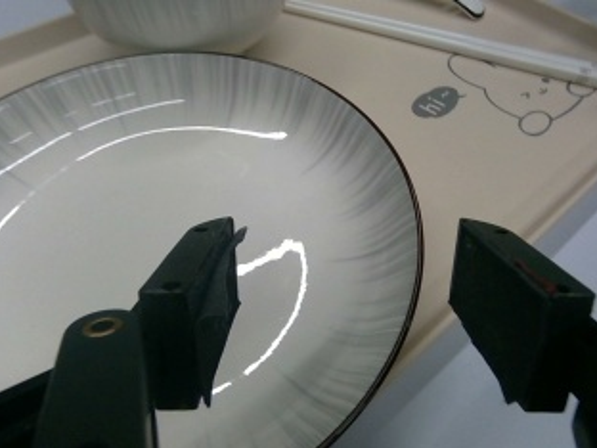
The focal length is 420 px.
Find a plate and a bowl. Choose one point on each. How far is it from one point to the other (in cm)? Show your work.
Plate: pixel (150, 144), depth ≈ 20.0 cm
Bowl: pixel (217, 25), depth ≈ 18.1 cm
Offset in the image plane ≈ 6.0 cm
Depth offset = 20.0 − 18.1 = 1.9 cm
Total distance = √(offset in the image plane² + depth offset²) = √(6.0² + 1.9²) = 6.3 cm
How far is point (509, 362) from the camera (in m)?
0.079
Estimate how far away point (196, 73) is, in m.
0.195
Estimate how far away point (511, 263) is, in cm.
8.0
